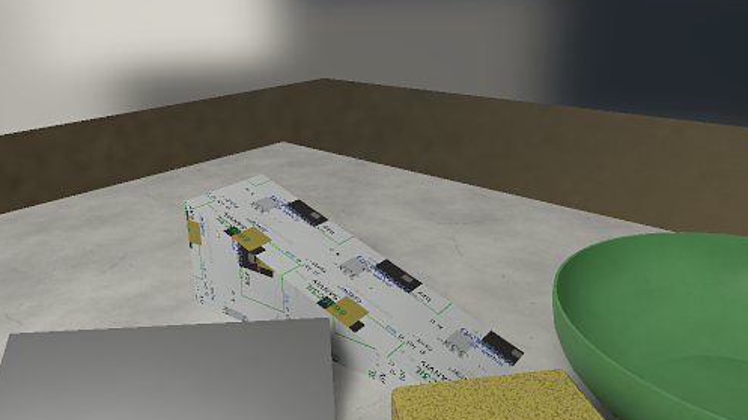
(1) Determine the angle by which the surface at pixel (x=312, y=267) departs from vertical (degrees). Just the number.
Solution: 70
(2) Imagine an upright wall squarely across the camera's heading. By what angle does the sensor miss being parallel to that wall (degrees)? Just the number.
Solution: 21
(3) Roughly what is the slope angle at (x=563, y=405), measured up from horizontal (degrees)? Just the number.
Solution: 0
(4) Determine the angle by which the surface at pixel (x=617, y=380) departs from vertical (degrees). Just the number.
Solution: 3
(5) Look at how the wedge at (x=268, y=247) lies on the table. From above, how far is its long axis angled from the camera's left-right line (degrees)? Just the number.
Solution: 35
